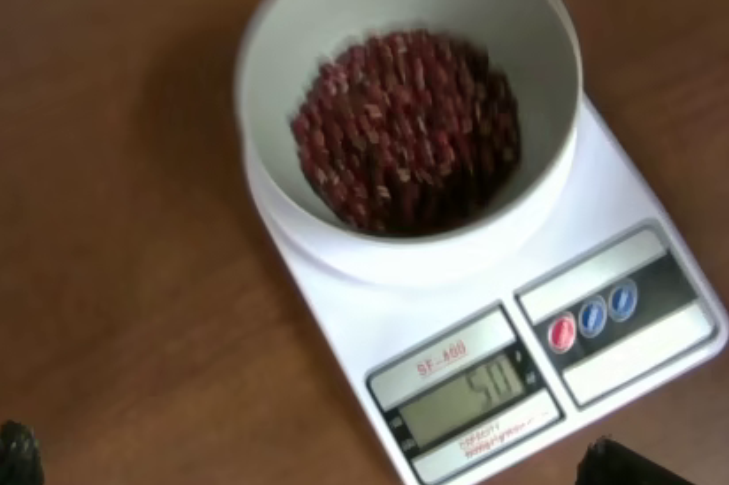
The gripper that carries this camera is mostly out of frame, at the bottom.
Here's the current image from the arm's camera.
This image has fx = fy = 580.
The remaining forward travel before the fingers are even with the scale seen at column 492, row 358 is 13.1 cm.
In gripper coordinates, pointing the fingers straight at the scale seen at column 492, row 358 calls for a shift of 7.3 cm to the right and 7.1 cm down.
